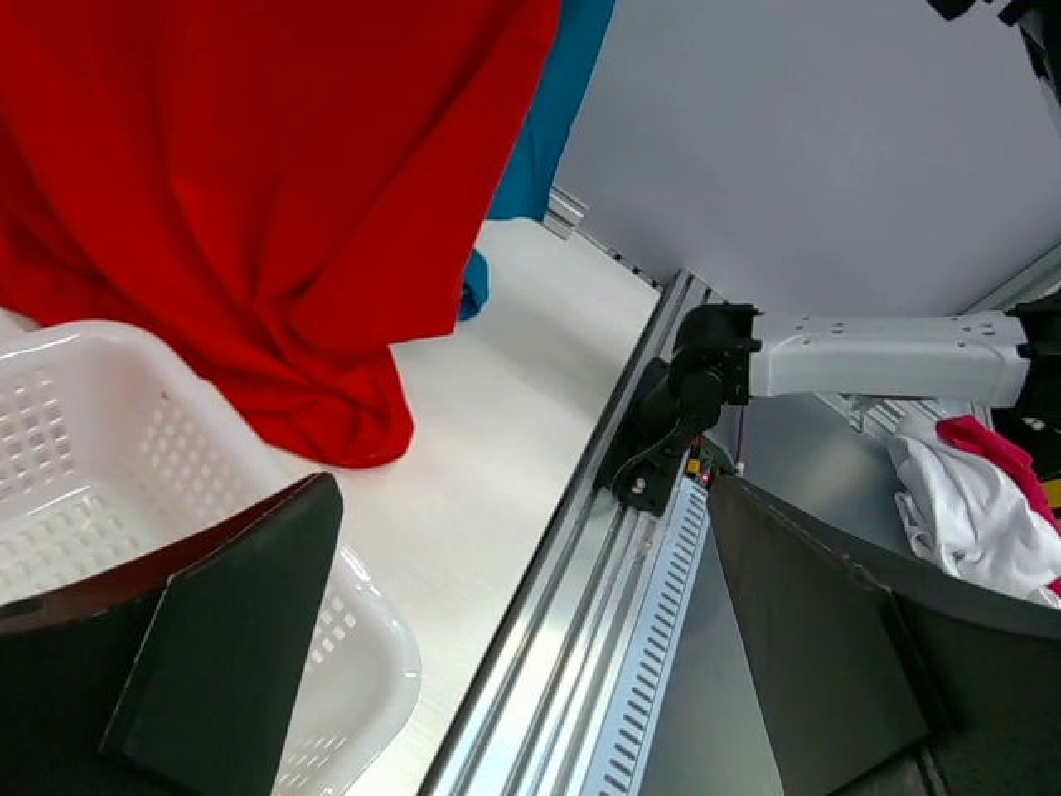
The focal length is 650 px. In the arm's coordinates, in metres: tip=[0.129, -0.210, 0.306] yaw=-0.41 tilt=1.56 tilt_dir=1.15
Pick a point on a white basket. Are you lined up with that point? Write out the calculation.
White basket: at (126, 455)
Going straight down, the gripper lands at: (284, 744)
Error right in the image ~ -0.128 m
Error up in the image ~ 0.132 m
Image right, in the arm's axes = (cos(yaw), sin(yaw)) = (cos(-0.41), sin(-0.41)) = (0.917, -0.399)
Image up, in the arm's axes = (-sin(yaw), cos(yaw)) = (0.399, 0.917)
Move = error right * image right + error up * image up = -0.128 * (0.917, -0.399) + 0.132 * (0.399, 0.917) = (-0.065, 0.172) m
Goal = tip + move = (0.129, -0.210) + (-0.065, 0.172) = (0.064, -0.038) m
Length of the move = sqrt((-0.065)**2 + 0.172**2) = 0.184 m
Lined up (within 0.02 m)? 0.184 >= 0.02, so no
